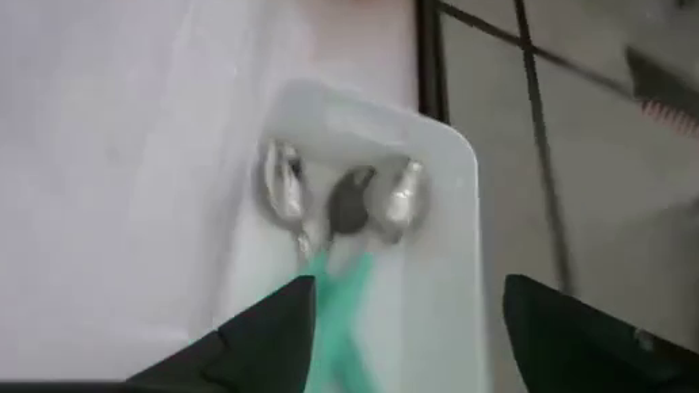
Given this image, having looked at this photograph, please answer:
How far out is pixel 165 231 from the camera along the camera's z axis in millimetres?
267

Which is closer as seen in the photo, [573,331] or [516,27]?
[573,331]

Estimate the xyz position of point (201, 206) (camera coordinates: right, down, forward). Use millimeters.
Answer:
(-94, 7, 282)

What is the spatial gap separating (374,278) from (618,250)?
184.5 cm

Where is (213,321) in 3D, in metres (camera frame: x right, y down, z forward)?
(-0.079, 0.073, 0.255)

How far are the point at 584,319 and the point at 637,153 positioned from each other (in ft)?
8.122

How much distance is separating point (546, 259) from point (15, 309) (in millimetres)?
1622

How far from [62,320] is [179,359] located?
0.681 ft

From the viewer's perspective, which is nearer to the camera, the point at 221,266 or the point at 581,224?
the point at 221,266

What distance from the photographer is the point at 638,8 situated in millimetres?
2788

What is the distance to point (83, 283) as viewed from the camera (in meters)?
0.238

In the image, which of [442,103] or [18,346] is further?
[442,103]

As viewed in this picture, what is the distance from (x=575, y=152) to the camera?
75.17 inches

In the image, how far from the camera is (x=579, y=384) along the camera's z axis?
72 mm

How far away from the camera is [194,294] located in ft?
0.845

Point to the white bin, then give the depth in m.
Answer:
(458,296), 0.252 m

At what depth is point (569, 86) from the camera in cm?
211.3

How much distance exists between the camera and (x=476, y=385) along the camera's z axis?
0.709ft
